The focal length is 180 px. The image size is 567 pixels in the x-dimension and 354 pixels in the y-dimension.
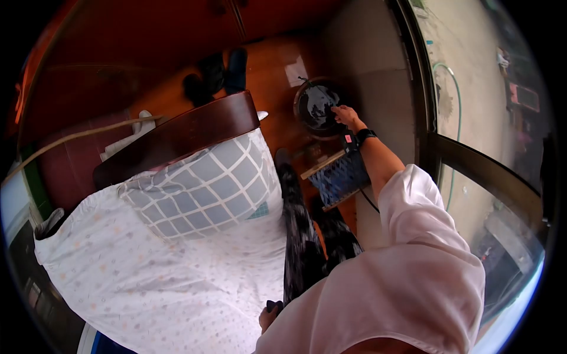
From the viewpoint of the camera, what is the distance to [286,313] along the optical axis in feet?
0.921

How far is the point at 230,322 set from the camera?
87.7 centimetres

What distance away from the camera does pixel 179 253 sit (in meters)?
0.683

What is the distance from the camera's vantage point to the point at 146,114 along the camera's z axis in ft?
2.676

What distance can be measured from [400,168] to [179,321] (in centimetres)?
101.6

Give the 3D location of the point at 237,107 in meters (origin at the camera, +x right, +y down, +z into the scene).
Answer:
(-0.098, -0.171, 0.406)

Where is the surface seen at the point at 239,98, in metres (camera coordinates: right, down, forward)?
(-0.092, -0.194, 0.399)

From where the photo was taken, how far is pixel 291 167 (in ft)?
3.349

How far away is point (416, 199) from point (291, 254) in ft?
1.399

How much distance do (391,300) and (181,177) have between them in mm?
547

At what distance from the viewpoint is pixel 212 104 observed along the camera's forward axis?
0.382 metres

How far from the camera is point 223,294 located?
2.859 ft

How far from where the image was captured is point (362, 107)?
0.637 meters

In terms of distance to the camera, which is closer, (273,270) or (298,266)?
(298,266)

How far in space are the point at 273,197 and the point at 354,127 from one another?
42.8cm

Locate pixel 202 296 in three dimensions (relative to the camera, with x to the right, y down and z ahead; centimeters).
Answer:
(-39.3, 61.5, 74.2)

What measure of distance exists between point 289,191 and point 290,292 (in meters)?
0.467

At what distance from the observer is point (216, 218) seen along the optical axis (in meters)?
0.566

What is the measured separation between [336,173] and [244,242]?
520 millimetres
